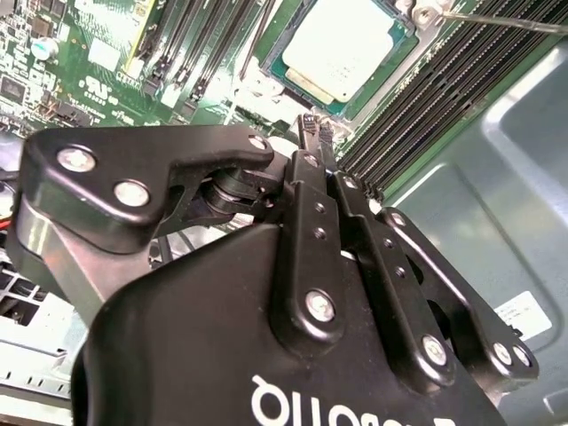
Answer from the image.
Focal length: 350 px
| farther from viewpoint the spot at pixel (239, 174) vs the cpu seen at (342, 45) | The cpu seen at (342, 45). |
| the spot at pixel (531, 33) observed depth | 16.8 centimetres. |
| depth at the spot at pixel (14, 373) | 22.1 centimetres. |
